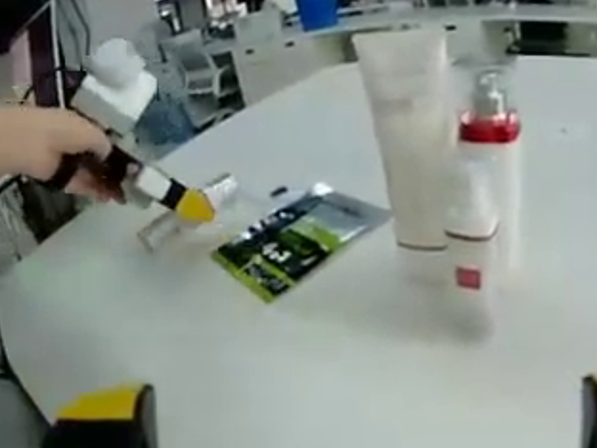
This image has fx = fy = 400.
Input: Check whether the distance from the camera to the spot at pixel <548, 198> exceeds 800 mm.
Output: no
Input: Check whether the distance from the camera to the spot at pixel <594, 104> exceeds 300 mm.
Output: yes
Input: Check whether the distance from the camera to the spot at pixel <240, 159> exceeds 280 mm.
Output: yes
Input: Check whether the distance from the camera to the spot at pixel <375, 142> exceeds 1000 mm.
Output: no
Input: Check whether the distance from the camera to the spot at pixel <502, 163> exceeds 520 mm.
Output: no
